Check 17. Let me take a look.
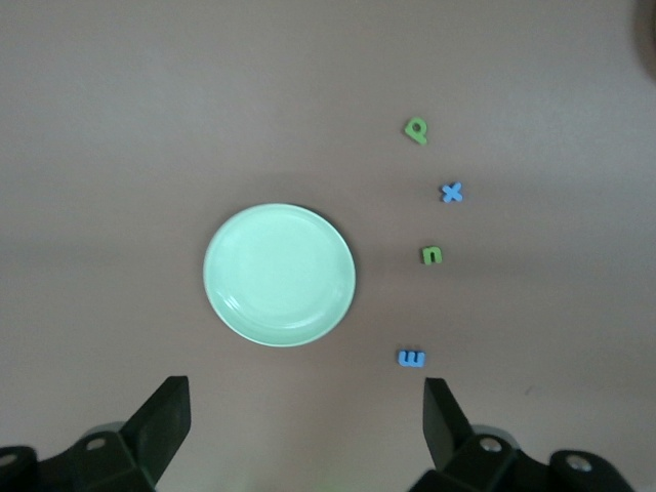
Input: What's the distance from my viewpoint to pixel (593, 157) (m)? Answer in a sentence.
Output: The depth of pixel (593, 157) is 0.520m.
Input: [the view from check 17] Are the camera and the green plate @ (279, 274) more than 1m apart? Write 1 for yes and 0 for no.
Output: 0
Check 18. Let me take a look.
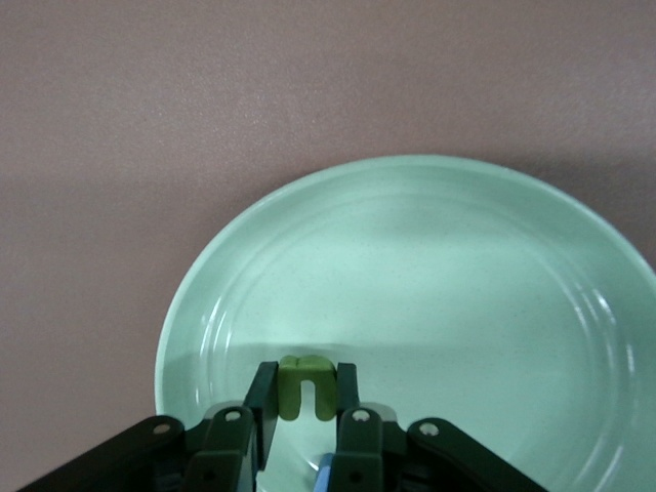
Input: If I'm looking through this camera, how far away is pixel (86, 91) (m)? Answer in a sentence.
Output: The distance between the camera and pixel (86, 91) comes out to 0.161m.
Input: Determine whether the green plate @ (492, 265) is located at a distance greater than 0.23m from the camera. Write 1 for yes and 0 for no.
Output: 0
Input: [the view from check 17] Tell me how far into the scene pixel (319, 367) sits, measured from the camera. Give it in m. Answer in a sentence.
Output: The distance between the lens and pixel (319, 367) is 0.591m.
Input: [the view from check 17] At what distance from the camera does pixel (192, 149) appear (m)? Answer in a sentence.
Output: From where the picture was taken, pixel (192, 149) is about 0.510m away.
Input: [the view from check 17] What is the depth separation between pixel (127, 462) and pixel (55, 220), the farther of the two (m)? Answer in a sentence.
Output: Subtracting the depth of pixel (127, 462) from that of pixel (55, 220) gives 0.436m.
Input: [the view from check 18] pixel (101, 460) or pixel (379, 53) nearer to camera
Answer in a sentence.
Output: For pixel (101, 460) versus pixel (379, 53), closer to the camera is pixel (101, 460).
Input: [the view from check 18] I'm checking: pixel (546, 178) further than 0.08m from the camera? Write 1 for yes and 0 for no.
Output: 1
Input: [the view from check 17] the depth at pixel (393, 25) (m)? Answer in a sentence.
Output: Relative to the camera, pixel (393, 25) sits at a depth of 0.477m.
